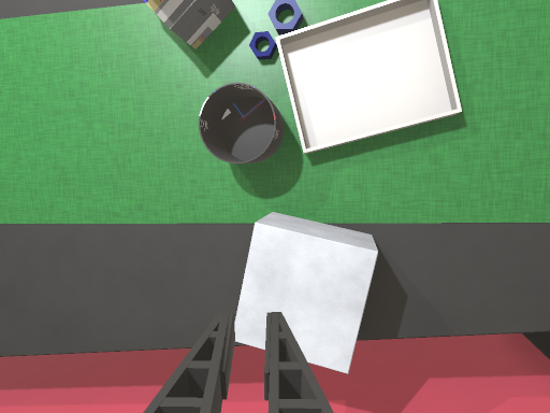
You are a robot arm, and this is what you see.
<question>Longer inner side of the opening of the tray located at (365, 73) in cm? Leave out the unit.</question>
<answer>15.5</answer>
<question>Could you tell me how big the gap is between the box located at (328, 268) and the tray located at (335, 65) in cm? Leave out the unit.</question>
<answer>7.3</answer>
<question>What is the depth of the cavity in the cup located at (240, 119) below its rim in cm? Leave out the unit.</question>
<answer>6.1</answer>
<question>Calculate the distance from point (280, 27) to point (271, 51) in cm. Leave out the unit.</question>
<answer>2.6</answer>
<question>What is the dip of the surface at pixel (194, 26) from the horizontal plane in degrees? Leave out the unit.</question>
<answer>90</answer>
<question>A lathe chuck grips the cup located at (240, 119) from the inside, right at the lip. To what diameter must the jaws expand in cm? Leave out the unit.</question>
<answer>7.7</answer>
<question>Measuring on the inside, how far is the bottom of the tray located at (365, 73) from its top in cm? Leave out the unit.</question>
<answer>2.0</answer>
